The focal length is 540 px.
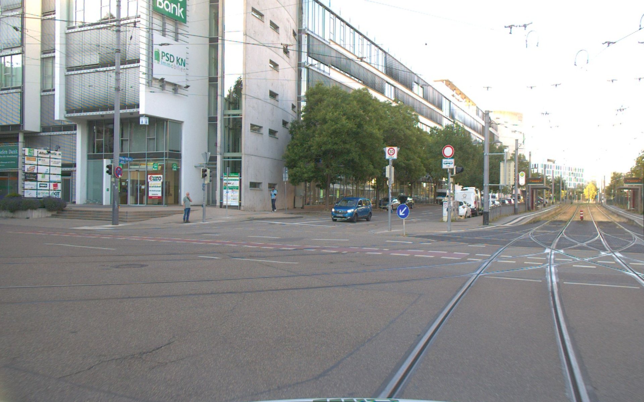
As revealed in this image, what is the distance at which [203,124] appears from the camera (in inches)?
1762

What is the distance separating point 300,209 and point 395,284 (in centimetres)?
4270

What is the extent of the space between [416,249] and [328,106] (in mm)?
27454

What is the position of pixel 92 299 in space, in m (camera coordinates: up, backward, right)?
(-1.52, -8.48, -3.68)

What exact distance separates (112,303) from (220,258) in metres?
6.57

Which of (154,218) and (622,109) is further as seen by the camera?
(154,218)

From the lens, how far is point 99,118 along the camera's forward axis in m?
41.6

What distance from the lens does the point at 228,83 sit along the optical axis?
143 feet

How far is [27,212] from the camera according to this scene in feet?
109

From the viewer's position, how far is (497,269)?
1277 centimetres

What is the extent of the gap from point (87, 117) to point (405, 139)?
3193 centimetres

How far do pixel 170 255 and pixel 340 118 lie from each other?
2890cm

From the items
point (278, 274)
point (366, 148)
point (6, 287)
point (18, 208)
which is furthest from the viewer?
point (366, 148)

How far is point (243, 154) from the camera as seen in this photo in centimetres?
4133

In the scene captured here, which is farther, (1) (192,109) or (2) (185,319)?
(1) (192,109)

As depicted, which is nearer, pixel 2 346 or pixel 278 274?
pixel 2 346

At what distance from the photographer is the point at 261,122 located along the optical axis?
143 ft

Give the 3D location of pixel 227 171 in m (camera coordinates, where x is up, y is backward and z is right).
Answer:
(1.65, -36.17, -6.63)

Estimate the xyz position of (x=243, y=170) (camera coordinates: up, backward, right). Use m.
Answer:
(1.96, -41.36, -6.39)

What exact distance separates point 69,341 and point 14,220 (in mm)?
32289

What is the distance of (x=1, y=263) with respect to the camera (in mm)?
13151

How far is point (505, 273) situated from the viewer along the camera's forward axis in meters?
12.1

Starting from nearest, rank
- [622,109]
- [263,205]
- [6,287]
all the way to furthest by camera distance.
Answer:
[6,287] → [622,109] → [263,205]
